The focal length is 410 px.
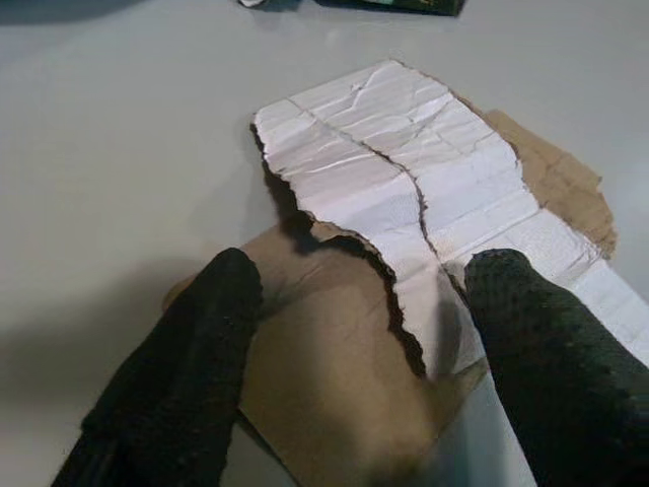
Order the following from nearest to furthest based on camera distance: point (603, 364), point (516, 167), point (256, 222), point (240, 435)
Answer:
point (603, 364) < point (240, 435) < point (256, 222) < point (516, 167)

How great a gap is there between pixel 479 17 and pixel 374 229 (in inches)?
6.27

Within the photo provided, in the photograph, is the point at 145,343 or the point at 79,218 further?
the point at 79,218

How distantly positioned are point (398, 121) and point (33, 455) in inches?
4.92

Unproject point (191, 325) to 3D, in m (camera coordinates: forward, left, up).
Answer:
(0.067, 0.022, -0.013)

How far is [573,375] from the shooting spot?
0.06 metres

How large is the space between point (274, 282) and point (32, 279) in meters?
0.06

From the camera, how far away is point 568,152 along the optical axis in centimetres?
15.6

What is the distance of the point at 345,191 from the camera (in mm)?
109

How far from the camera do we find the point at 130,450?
0.05 m

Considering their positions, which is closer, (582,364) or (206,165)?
(582,364)

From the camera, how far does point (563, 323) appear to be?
0.218 ft

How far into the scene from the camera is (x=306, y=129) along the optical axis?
0.424ft

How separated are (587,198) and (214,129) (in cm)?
13.0

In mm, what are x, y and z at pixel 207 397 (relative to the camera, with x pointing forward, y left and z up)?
(65, 19, -24)

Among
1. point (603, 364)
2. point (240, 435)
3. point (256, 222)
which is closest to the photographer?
point (603, 364)

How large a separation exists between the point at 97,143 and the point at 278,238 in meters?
0.06

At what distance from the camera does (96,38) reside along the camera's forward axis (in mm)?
141

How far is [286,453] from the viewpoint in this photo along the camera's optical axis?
0.08 m

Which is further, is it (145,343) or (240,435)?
(240,435)

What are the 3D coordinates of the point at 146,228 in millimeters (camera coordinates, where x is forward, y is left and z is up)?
(109, 48, 4)

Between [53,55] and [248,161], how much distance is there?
0.244 feet

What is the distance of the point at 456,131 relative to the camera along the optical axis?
0.14m
